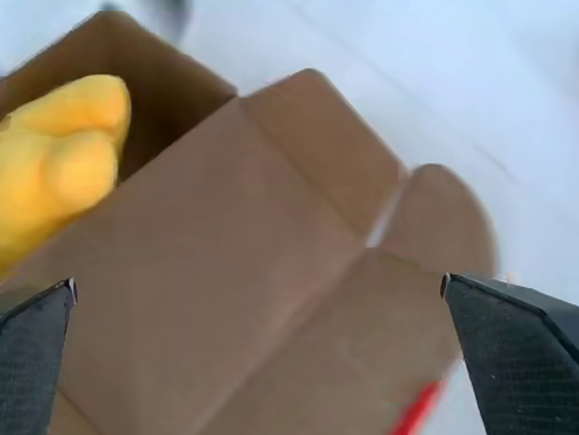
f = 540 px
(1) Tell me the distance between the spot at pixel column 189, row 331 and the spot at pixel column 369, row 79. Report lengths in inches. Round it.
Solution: around 8 inches
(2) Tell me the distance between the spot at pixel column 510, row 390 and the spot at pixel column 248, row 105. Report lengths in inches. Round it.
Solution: around 8 inches
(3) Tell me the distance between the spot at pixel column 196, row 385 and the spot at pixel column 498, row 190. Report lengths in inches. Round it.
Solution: around 8 inches
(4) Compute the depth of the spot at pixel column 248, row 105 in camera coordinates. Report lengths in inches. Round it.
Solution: around 10 inches
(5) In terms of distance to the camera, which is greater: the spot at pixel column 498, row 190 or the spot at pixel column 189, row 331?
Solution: the spot at pixel column 498, row 190
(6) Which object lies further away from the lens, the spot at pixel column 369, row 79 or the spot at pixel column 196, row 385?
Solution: the spot at pixel column 369, row 79
